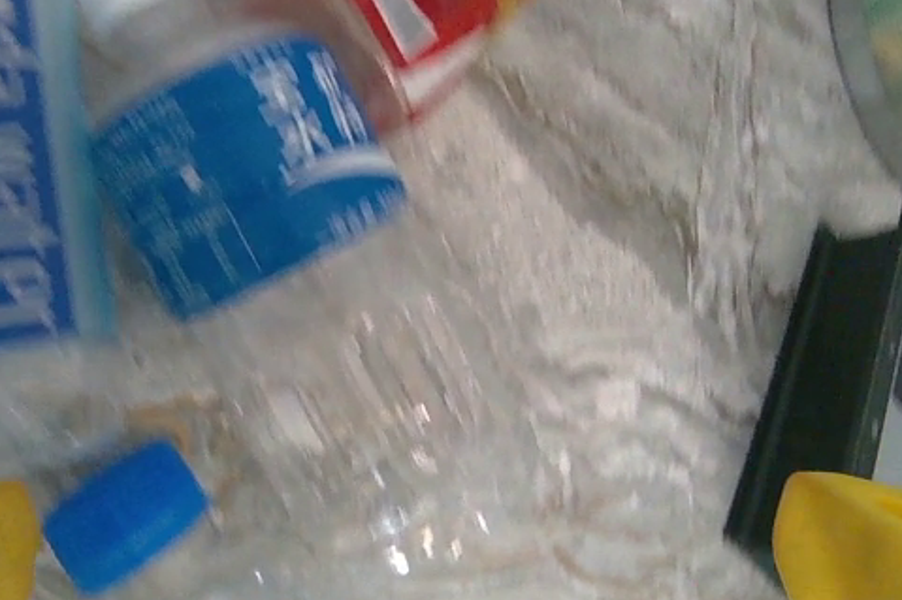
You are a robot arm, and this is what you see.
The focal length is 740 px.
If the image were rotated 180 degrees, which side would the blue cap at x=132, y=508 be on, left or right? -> Right
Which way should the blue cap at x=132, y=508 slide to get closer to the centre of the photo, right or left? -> Right
